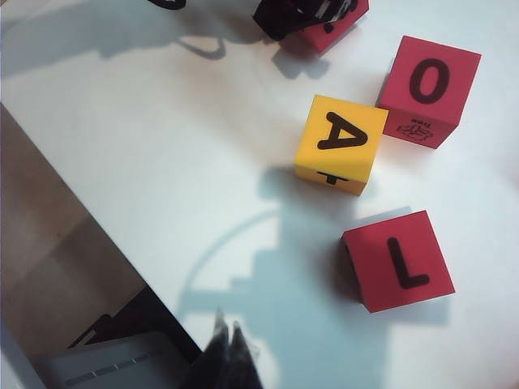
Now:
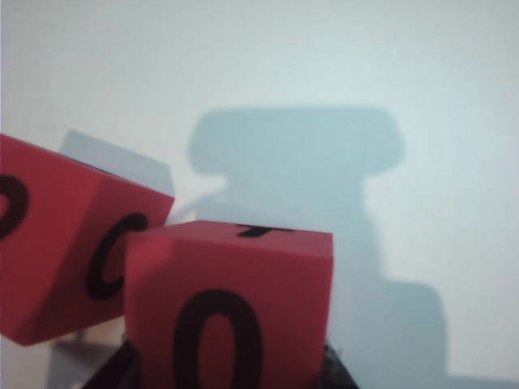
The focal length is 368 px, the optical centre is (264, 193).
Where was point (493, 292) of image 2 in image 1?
[508, 70]
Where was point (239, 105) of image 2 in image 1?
out of view
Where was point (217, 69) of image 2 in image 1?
out of view
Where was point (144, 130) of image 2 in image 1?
out of view
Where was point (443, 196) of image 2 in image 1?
[497, 28]
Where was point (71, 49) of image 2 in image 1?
out of view
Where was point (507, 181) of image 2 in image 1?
out of view
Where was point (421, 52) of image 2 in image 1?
out of view
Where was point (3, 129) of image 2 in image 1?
out of view
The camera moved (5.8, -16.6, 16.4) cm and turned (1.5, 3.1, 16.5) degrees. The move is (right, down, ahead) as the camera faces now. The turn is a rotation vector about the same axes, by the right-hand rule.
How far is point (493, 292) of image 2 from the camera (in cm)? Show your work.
In image 1: (508, 70)
Lens distortion: small
Corrected for the turn = (508, 70) rotated by (-1.5, -3.1, -16.5) degrees = (437, 25)
Parallax in y = 25 − 292 = -267 px
Pixels from centre = 25 − 193 = -168 px
Depth = (focal length × move down − pixels from centre × move ahead) ÷ parallax = (368 × (-16.6) − (-168) × 16.4) ÷ (-267) = (-6108.8 − (-2755.2)) ÷ (-267) = -3353.6 ÷ (-267) = 12.6 cm
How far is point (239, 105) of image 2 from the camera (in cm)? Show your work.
In image 1: out of view, so can't triangulate
Depth ≈ 15.3 cm
